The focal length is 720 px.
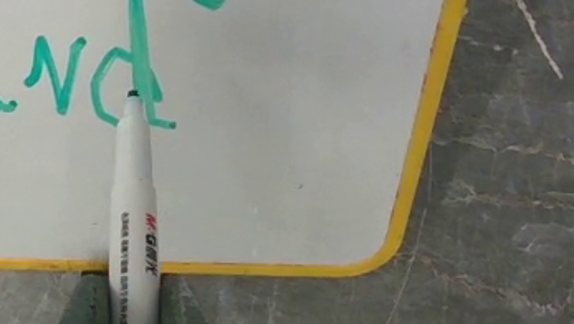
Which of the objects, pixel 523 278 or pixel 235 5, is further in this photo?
pixel 523 278

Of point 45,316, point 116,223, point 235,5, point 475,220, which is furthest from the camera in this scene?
point 475,220

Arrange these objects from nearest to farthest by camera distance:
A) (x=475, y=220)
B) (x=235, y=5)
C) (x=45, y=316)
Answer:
(x=235, y=5) < (x=45, y=316) < (x=475, y=220)

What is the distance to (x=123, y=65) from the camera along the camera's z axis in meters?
0.215

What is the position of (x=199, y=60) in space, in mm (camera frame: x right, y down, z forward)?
(-27, -31, 216)

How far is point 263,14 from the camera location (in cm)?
20.8

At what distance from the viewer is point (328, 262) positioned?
27.4 cm

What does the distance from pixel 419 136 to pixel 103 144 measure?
0.102m

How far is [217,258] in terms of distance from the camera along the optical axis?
0.270 meters

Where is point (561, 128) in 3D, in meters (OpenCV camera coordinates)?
(0.109, -0.013, 0.318)

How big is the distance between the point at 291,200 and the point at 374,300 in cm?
7.2

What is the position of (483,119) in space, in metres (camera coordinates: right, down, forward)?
(0.078, -0.017, 0.316)

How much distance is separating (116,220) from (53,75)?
3.51 inches

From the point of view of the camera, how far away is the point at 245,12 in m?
0.207

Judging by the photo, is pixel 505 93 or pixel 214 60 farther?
pixel 505 93

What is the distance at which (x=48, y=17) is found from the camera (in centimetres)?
20.3

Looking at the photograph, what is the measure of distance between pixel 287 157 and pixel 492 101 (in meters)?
0.114

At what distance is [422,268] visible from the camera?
304 millimetres

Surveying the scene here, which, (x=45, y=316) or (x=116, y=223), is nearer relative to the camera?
(x=116, y=223)

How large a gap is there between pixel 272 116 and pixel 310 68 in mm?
20

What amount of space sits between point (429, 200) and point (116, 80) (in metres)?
0.148

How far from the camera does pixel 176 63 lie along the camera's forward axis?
21.6 cm

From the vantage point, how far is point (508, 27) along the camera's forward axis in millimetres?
323
